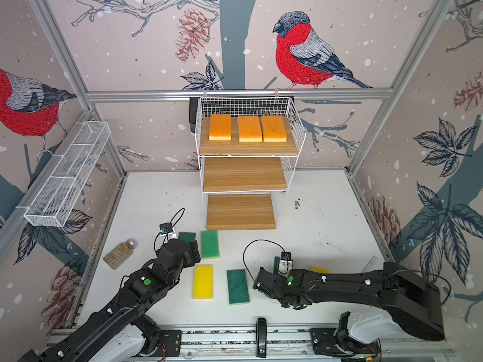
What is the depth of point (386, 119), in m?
1.015
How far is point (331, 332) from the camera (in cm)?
75.7
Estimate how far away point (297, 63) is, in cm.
89.6
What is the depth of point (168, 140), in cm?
112.8
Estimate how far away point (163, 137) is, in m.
1.124
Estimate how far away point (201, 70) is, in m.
0.906
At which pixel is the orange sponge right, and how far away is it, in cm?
(274, 130), 74.7 cm
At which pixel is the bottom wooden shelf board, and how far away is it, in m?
(225, 212), 1.060 m
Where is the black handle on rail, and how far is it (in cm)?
(261, 324), 75.0 cm
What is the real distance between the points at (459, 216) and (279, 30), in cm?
79.0
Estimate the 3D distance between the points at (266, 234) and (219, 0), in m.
0.838
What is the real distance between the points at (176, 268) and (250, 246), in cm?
23.2
